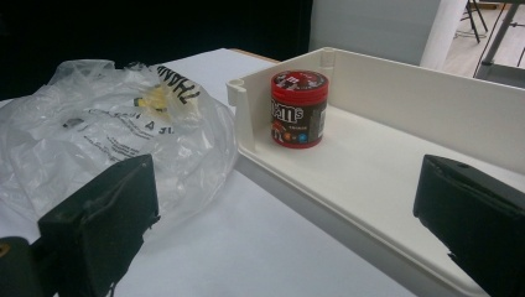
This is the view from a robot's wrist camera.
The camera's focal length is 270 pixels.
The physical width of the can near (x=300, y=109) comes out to 5.9 cm.
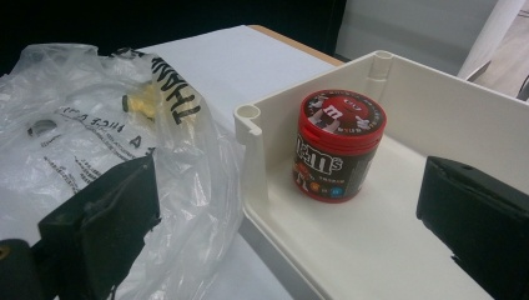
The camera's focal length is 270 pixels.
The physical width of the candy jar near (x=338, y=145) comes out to 5.7 cm.
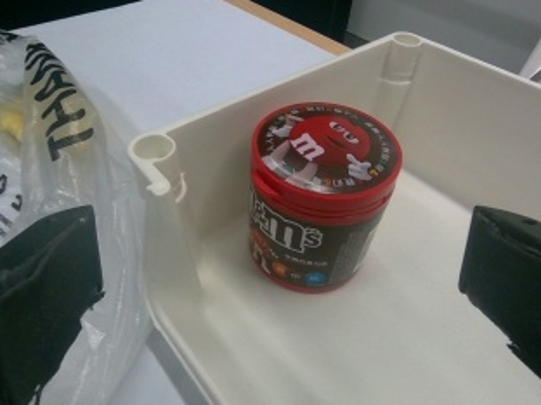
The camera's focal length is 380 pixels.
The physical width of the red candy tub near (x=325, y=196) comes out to 5.6 cm.
